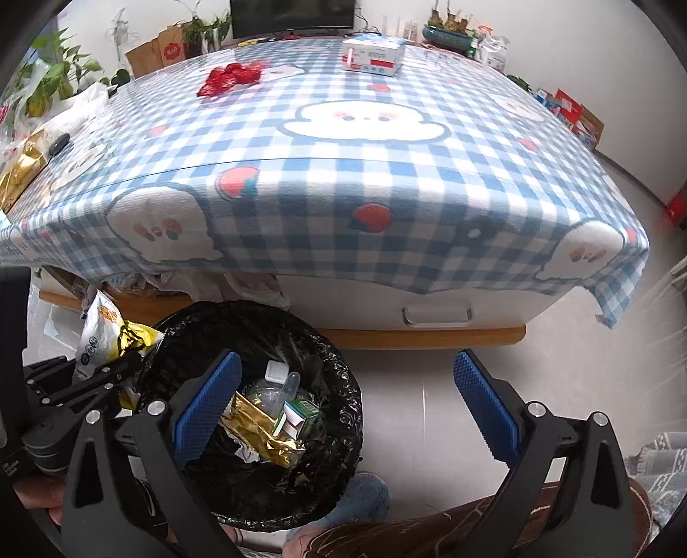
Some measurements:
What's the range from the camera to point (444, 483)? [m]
0.406 m
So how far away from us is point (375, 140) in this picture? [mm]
156 mm
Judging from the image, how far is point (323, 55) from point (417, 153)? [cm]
32.4 cm
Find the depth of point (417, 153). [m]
0.152 m
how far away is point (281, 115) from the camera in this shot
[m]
0.174 m
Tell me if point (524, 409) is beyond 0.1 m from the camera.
Nope
